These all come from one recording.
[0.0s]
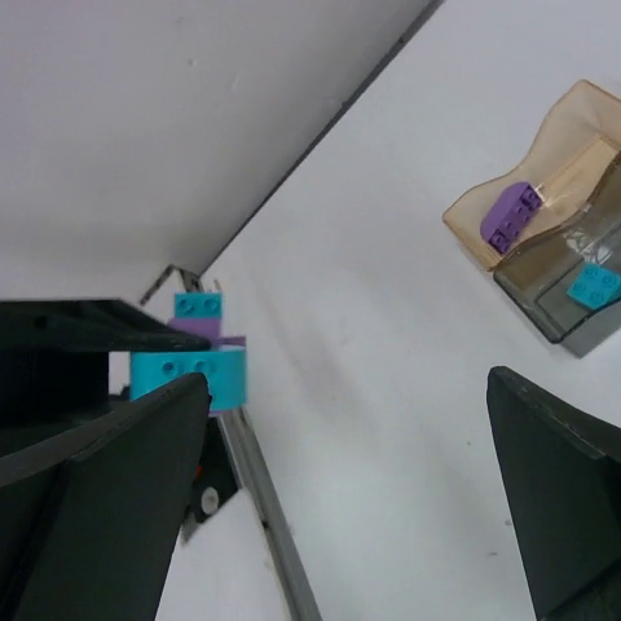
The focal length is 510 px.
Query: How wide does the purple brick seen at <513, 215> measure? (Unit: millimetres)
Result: 35
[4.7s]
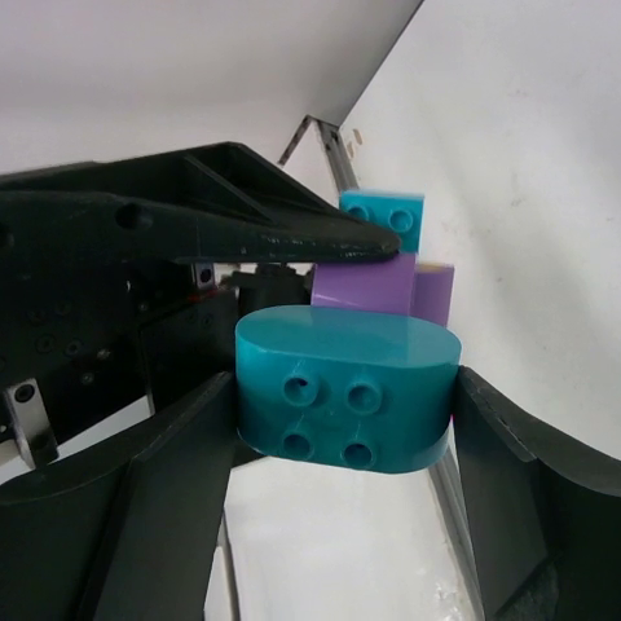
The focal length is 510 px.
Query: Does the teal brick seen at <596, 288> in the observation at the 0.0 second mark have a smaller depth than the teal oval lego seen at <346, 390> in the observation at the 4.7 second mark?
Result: No.
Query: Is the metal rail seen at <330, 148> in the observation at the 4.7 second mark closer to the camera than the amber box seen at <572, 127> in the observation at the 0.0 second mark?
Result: No.
